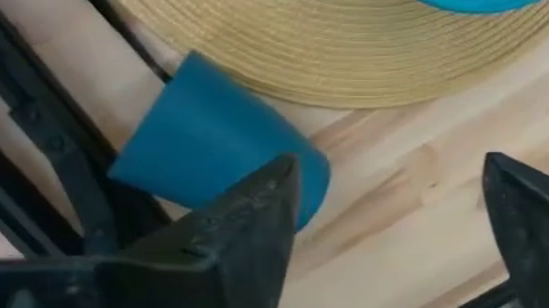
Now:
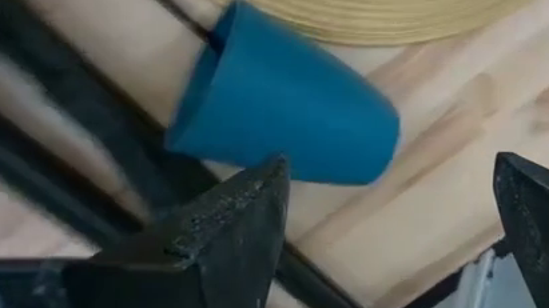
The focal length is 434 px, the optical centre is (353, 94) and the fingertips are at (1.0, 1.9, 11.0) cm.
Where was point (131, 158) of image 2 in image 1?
[75, 179]
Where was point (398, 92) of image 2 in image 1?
[342, 154]
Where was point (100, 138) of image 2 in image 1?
[50, 159]
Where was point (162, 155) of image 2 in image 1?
[107, 182]
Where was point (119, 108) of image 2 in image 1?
[79, 136]
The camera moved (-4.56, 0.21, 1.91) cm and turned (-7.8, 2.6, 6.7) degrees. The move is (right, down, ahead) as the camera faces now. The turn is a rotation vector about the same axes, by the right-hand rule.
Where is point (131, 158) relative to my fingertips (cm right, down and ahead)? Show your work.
Same point in image 1: (75, 179)
Lens distortion: small
Corrected for the turn = (75, 179) rotated by (7.8, -2.6, -6.7) degrees = (62, 154)
Shift in x = 62 − 131 = -69 px
Pixels from centre = 62 − 353 = -291 px
Depth = (focal length × move right − pixels from centre × move ahead) / shift = (434 × (-4.56) − (-291) × 1.91) / (-69) = (-1979.04 − (-555.81)) / (-69) = -1423.23 / (-69) = 20.6 cm
Right of the camera = (x − centre x) × depth / focal length = (131 − 353) × 20.6 / 434 = -10.5 cm
Down from the camera = (y − centre y) × depth / focal length = (158 − 94) × 20.6 / 434 = 3.0 cm
From the fingertips = (right, down, depth) − fingertips = (-10.5, 3.0, 20.6) − (1.0, 1.9, 11.0) = (-11.5, 1.1, 9.6) cm
If I closed now, would that point be between the fingertips? no
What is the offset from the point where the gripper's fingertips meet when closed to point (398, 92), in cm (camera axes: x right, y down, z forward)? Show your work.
Same point in image 1: (342, 154)
Lens distortion: small
Corrected for the turn = (342, 154) rotated by (7.8, -2.6, -6.7) degrees = (326, 97)
Shift in x = 326 − 398 = -72 px
Pixels from centre = 326 − 353 = -27 px
Depth = (focal length × move right − pixels from centre × move ahead) / shift = (434 × (-4.56) − (-27) × 1.91) / (-72) = (-1979.04 − (-51.57)) / (-72) = -1927.47 / (-72) = 26.8 cm
Right of the camera = (x − centre x) × depth / focal length = (398 − 353) × 26.8 / 434 = 2.8 cm
Down from the camera = (y − centre y) × depth / focal length = (92 − 94) × 26.8 / 434 = -0.1 cm
From the fingertips = (right, down, depth) − fingertips = (2.8, -0.1, 26.8) − (1.0, 1.9, 11.0) = (1.8, -2.0, 15.8) cm
If I closed now, would that point be between the fingertips? no
